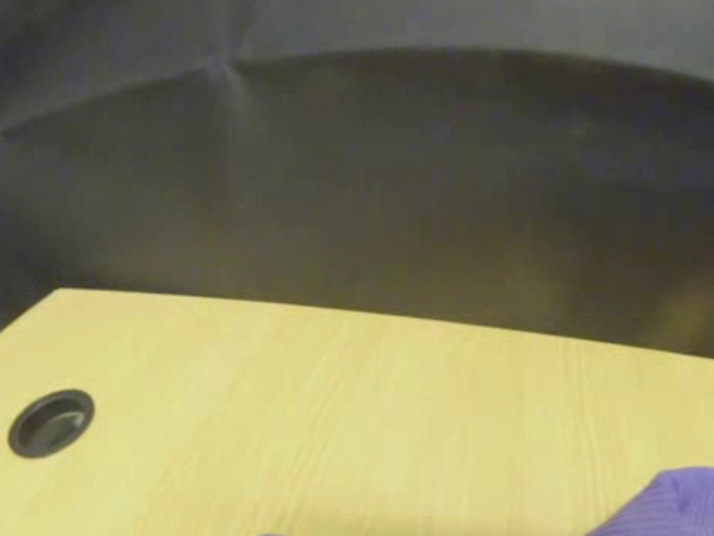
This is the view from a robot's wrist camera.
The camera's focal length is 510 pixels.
real distance the dark cloth wall at column 472, row 131 to the light wooden table at column 395, row 410	6 inches
camera range to the dark cloth wall at column 472, row 131	9 inches
distance camera to the spot at column 542, row 241	10 inches
Euclidean the spot at column 542, row 241–the spot at column 502, row 109	3 inches
